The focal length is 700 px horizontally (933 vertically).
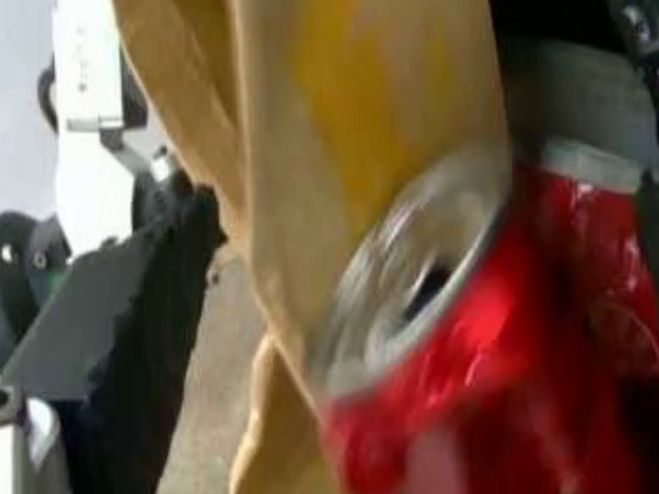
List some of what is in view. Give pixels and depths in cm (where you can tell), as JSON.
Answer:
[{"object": "red can", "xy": [518, 366]}, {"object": "tan paper bag", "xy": [333, 7], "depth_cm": 14.8}]

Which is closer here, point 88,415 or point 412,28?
point 88,415

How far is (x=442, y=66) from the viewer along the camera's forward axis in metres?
0.166

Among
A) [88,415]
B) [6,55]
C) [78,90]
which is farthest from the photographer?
[6,55]

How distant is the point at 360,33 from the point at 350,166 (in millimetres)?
23

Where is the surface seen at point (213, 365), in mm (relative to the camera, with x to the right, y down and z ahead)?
(-139, 107, 871)

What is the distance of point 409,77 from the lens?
0.163m

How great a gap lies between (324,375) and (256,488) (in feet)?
0.230

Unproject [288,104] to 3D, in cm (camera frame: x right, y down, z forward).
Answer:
(-0.8, -2.2, 14.8)

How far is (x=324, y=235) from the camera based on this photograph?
0.161 m

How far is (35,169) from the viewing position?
738 millimetres

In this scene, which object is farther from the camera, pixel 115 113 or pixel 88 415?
pixel 115 113

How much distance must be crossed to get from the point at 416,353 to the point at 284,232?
3.7cm

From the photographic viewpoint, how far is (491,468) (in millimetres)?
162

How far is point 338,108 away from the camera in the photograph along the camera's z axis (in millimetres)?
155

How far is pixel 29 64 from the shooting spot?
2.146 feet

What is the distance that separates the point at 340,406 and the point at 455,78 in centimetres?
6.6

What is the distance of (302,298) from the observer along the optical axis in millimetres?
165
